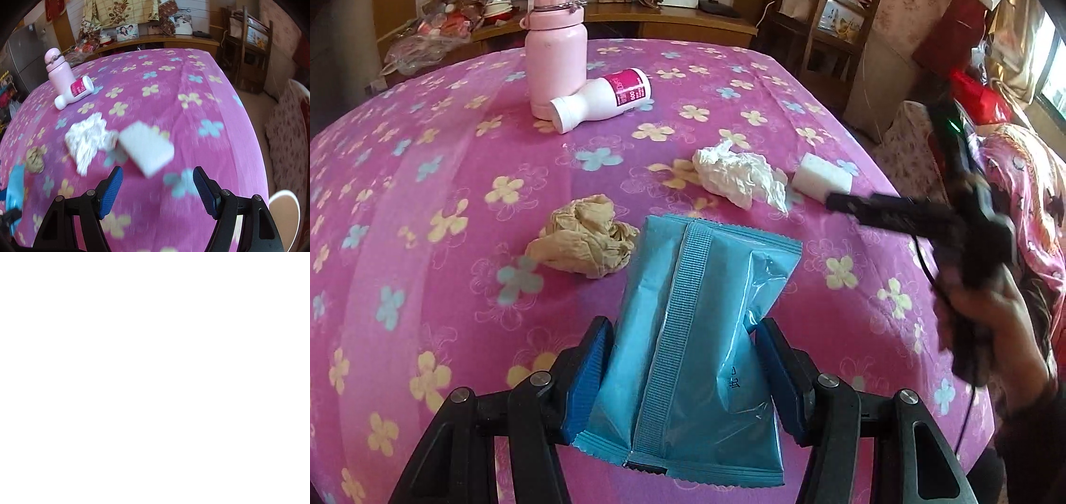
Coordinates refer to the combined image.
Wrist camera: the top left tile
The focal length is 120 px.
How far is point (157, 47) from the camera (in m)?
1.009
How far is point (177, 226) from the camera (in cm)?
10.0
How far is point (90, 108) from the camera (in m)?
0.226
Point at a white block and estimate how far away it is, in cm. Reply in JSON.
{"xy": [147, 148], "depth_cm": 12.4}
